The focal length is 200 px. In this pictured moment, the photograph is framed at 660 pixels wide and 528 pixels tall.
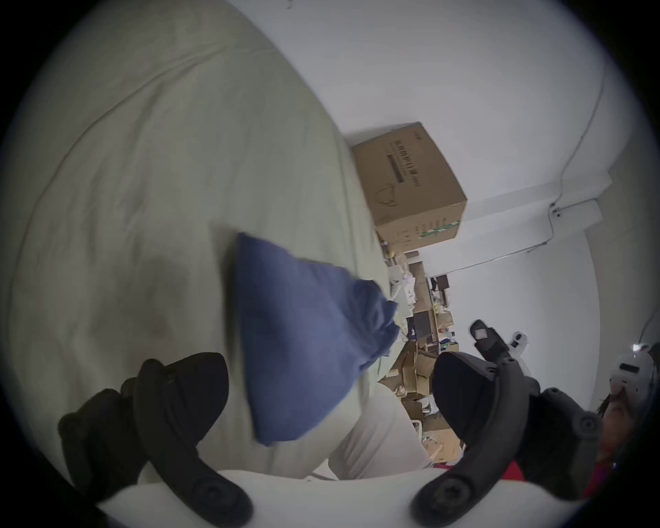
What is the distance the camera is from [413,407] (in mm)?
1665

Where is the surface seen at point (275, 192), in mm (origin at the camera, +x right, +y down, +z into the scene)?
(-70, -92, 232)

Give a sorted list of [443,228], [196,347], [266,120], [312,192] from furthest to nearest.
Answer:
1. [443,228]
2. [312,192]
3. [266,120]
4. [196,347]

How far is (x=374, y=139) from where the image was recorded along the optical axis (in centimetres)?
103.8

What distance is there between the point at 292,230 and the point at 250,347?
6.15 inches

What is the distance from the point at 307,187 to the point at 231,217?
19.8cm

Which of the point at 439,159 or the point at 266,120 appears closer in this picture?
the point at 266,120

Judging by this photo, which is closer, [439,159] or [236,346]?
[236,346]

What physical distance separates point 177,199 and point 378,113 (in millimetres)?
1163

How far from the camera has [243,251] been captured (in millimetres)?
151

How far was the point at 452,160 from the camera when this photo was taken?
48.74 inches

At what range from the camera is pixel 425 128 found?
37.46 inches

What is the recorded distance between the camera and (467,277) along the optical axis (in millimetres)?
2736

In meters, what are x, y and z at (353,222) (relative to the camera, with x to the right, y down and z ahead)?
(0.066, -0.122, 0.552)

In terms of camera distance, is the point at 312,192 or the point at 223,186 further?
the point at 312,192

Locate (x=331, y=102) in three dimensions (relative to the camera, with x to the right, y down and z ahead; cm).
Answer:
(0.9, -82.6, 77.3)

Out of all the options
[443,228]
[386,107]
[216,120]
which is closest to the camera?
[216,120]

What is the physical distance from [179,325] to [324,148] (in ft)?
1.856

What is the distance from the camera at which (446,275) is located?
9.243 feet

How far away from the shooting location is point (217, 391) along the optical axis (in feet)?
0.224

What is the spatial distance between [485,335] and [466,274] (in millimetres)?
3107

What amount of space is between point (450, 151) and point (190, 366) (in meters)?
1.706

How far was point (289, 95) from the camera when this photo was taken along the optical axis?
1.225ft
